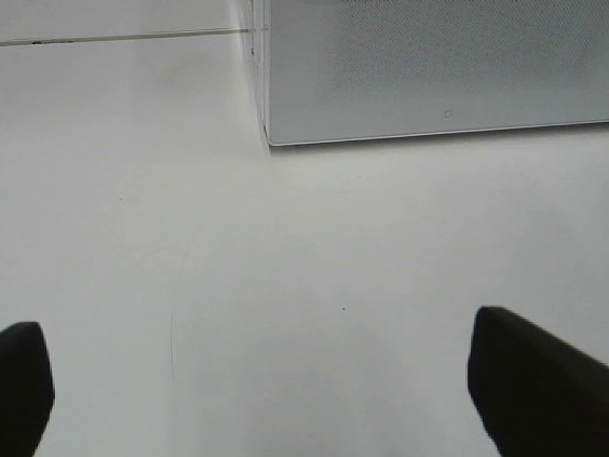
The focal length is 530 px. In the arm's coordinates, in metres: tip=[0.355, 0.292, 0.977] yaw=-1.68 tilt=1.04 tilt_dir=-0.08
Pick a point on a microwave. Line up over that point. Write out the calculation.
Microwave: at (348, 69)
Where the gripper would land: below the image
Error right in the image ≈ 0.072 m
Error up in the image ≈ 0.354 m
Image right, in the arm's axes = (cos(yaw), sin(yaw)) = (cos(-1.68), sin(-1.68)) = (-0.109, -0.994)
Image up, in the arm's axes = (-sin(yaw), cos(yaw)) = (0.994, -0.109)
Move = error right × image right + error up × image up = 0.072 × (-0.109, -0.994) + 0.354 × (0.994, -0.109) = (0.344, -0.110) m
Target = tip + move = (0.355, 0.292) + (0.344, -0.110) = (0.699, 0.182) m
Distance to move = √(0.344² + (-0.110)²) = 0.361 m
Lined up to begin with (within 0.02 m)? 0.361 ≥ 0.02, so no
